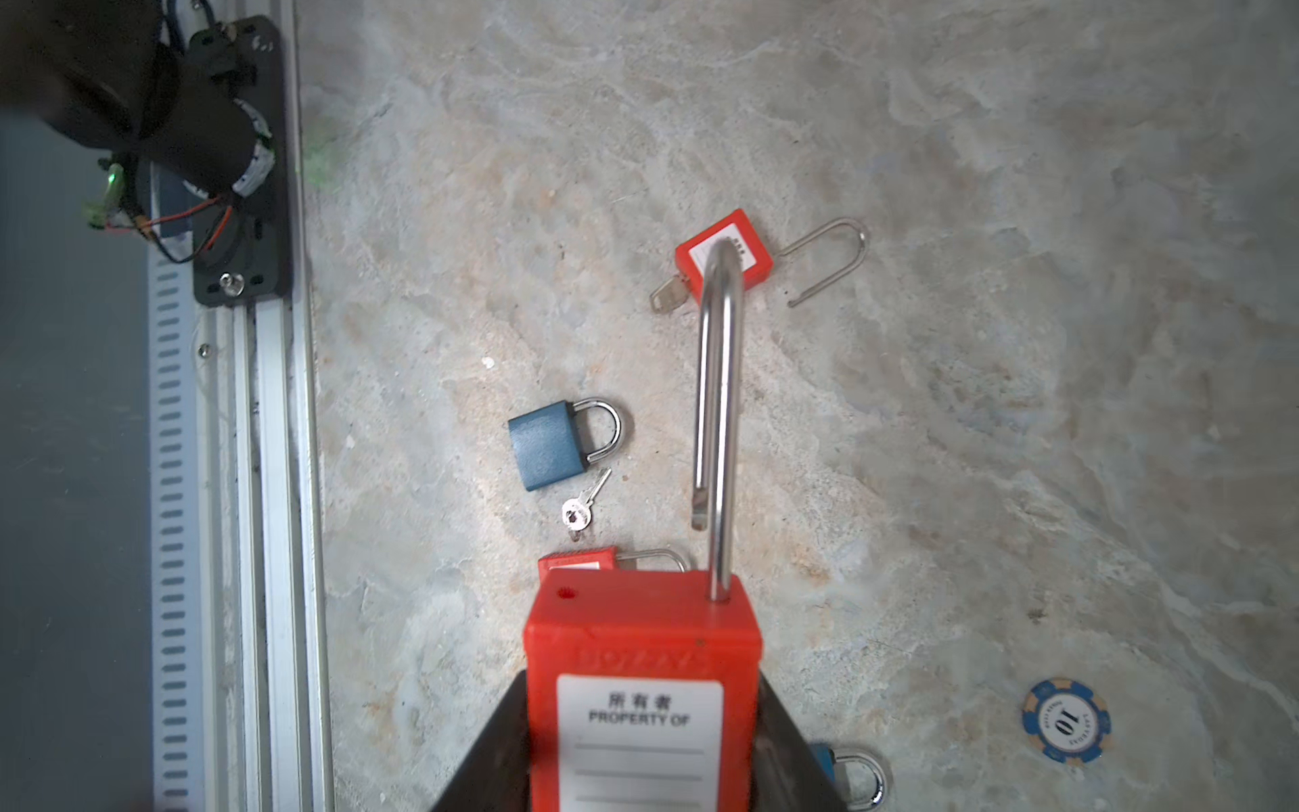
Please tell me how long the blue padlock seen at <548, 455> is.
=> roughly 69 mm
How much distance separates the camera from the blue poker chip?
=> roughly 242 mm
Camera distance of the blue padlock seen at <548, 455>?
=> roughly 278 mm
